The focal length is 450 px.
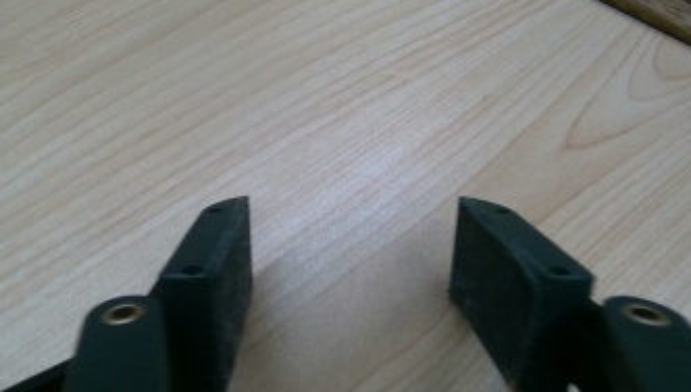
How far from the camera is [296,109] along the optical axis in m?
0.187

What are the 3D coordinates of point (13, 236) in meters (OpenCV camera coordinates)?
(-0.103, 0.013, 0.131)

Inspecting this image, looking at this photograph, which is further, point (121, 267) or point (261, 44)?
point (261, 44)

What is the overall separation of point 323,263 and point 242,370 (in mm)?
42

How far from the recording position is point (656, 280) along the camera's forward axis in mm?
155

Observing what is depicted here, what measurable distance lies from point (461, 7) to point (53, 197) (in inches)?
7.80

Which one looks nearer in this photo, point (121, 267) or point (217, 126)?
point (121, 267)

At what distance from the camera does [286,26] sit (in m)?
0.215

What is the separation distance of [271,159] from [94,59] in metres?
0.090

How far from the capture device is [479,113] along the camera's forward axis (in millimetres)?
190

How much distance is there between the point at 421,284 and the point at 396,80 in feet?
0.304

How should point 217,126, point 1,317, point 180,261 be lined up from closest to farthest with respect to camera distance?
point 180,261 → point 1,317 → point 217,126

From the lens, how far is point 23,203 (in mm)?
136

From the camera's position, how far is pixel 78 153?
0.481ft

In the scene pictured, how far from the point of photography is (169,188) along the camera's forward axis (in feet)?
0.482

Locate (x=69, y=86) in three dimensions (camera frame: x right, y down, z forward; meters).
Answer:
(-0.107, -0.042, 0.167)

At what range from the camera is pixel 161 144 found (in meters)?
0.160

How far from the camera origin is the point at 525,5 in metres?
0.232

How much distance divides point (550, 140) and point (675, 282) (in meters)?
0.064

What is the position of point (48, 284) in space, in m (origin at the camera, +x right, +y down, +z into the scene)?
(-0.088, 0.026, 0.126)

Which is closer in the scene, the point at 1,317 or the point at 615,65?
the point at 1,317

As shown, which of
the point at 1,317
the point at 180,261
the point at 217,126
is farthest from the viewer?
the point at 217,126

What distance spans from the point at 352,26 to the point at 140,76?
99mm
